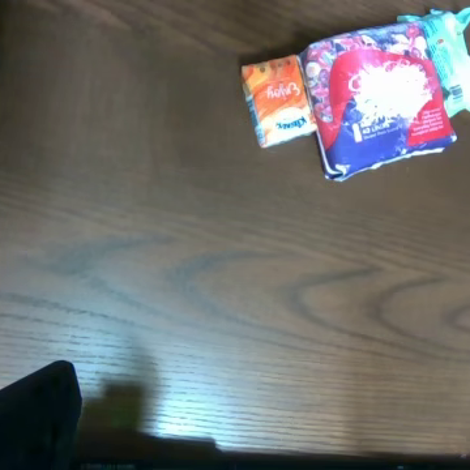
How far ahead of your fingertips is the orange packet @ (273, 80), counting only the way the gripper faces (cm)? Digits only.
33.8
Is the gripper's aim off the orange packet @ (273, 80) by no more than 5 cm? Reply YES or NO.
YES.
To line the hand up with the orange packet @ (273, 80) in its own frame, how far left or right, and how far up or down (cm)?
left by 0.7; up by 3.0
